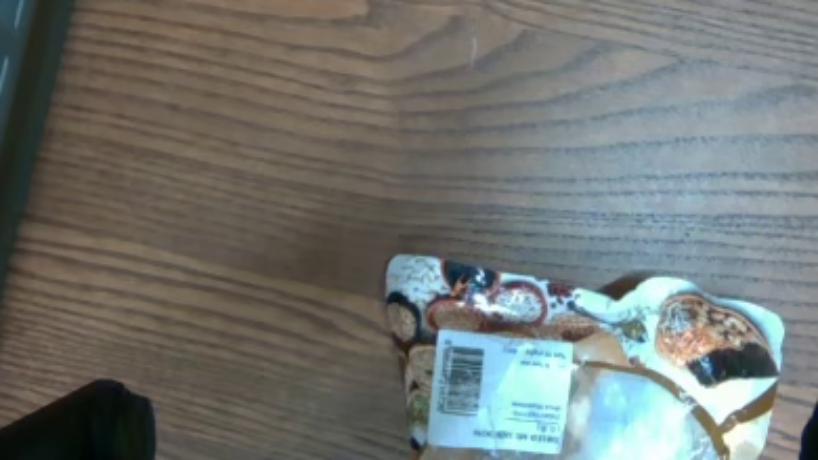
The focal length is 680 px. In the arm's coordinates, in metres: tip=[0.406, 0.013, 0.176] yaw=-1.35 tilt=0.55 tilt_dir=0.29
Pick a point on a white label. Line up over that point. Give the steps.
White label: pixel (500, 377)
Spot straight below the gripper: (483, 311)
Error right in the picture ≈ 0.006 m
Error up in the picture ≈ -0.022 m
Picture right, in the arm's axes = (cos(yaw), sin(yaw)) = (cos(-1.35), sin(-1.35)) = (0.219, -0.976)
Picture up, in the arm's axes = (-sin(yaw), cos(yaw)) = (0.976, 0.219)
Move = error right * picture right + error up * picture up = 0.006 * (0.219, -0.976) + (-0.022) * (0.976, 0.219) = (-0.020, -0.011) m
New position = tip + move = (0.406, 0.013) + (-0.020, -0.011) = (0.386, 0.002) m
Length of the move = sqrt((-0.020)^2 + (-0.011)^2) = 0.023 m
Lined up before the move (within 0.02 m)? 0.023 >= 0.02, so no
